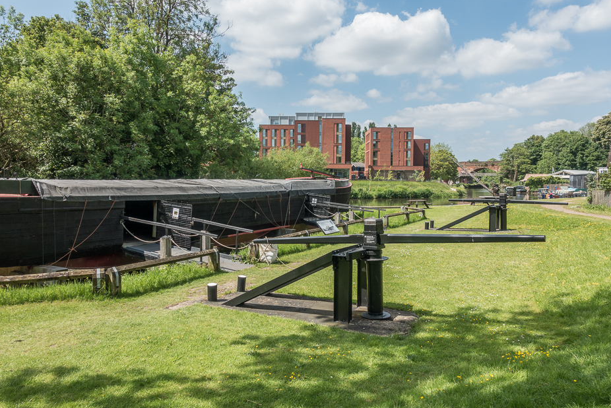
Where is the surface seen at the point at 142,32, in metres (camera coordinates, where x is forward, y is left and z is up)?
(23.58, 10.24, 10.77)

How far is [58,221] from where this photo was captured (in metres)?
11.7

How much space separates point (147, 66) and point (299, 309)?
75.2 feet

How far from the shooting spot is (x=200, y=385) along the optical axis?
12.7 ft

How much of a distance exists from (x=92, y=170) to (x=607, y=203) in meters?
32.0

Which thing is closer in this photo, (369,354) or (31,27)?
(369,354)

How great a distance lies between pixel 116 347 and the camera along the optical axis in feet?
16.3

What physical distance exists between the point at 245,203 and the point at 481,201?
10.7 metres

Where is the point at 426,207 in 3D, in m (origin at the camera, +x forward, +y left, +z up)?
(32.68, -10.36, -0.31)

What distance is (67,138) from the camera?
20490 millimetres

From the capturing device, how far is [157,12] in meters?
29.6

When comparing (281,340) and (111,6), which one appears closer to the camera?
(281,340)

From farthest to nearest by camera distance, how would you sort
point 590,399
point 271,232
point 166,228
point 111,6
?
point 111,6 > point 271,232 > point 166,228 > point 590,399

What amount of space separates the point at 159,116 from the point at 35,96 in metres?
6.88

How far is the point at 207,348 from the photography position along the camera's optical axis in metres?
4.87

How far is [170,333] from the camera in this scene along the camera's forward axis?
215 inches

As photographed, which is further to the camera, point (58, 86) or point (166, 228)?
point (58, 86)

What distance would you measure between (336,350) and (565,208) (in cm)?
2920

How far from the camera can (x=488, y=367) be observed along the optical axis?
3947 mm

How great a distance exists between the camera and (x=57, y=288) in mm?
7489

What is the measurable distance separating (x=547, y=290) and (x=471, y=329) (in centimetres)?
265

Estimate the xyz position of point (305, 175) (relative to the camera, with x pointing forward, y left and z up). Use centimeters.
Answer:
(5239, 6, 396)

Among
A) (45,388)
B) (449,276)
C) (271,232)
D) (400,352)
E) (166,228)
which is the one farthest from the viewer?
(271,232)
